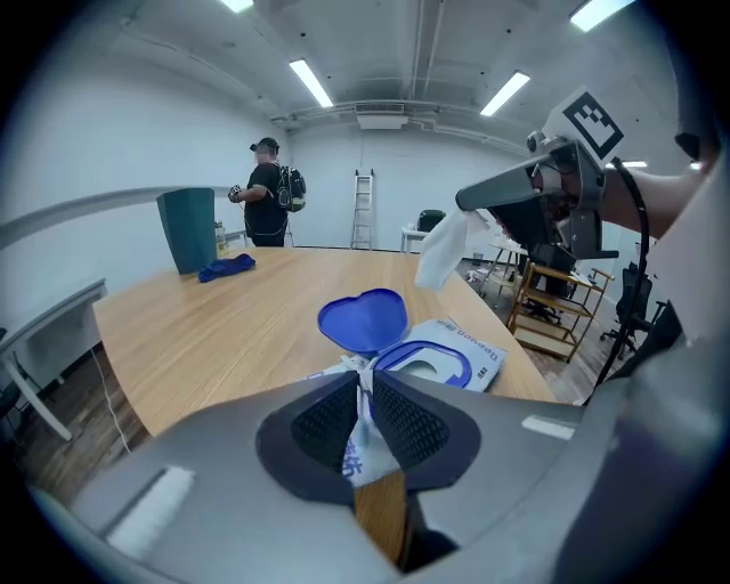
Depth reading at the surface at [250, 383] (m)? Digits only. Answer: 0.146
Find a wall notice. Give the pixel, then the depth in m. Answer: Not in this picture.
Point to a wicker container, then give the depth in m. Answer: Can't see any wicker container.
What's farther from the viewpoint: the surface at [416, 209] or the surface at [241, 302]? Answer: surface at [416, 209]
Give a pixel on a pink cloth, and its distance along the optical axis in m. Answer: Not in view.
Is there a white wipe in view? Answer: Yes.
